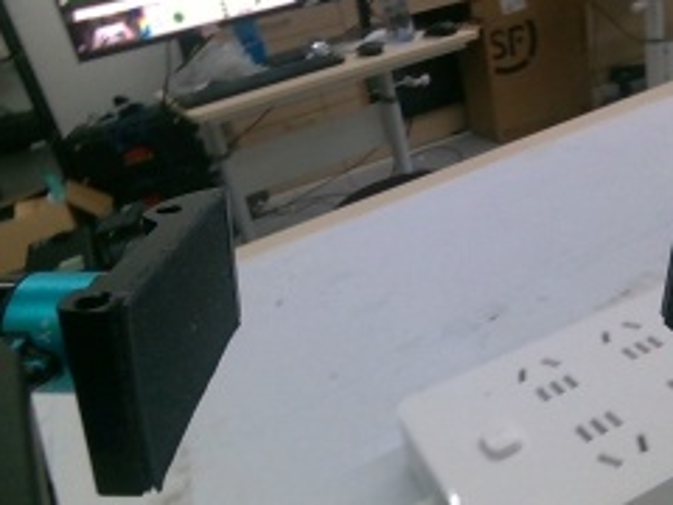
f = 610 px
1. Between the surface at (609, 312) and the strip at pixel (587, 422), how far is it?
That's roughly 7.0 cm.
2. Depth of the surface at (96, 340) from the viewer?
The surface at (96, 340) sits about 7.0 cm away.
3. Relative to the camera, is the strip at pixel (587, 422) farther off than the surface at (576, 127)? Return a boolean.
False
